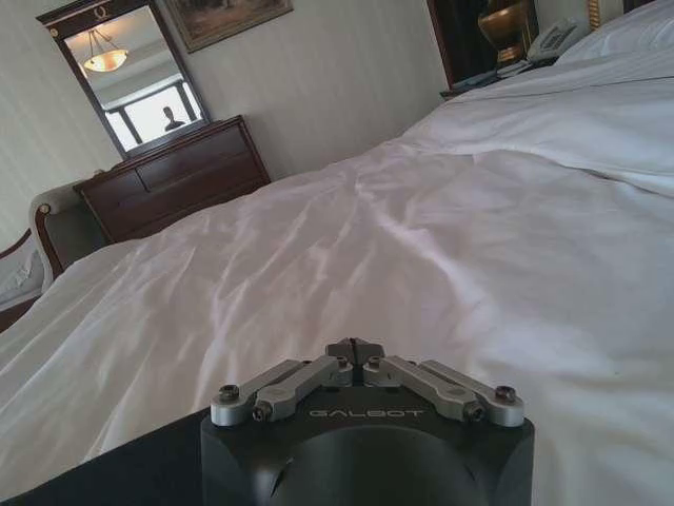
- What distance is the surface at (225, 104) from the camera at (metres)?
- 3.01 metres
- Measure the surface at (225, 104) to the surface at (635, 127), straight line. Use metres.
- 2.94 metres
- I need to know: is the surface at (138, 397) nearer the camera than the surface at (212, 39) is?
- Yes
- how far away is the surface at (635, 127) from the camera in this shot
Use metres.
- 0.47 metres
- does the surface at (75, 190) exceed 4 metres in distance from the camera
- No
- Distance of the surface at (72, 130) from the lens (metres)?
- 2.90 metres
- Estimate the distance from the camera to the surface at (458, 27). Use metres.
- 2.93 metres
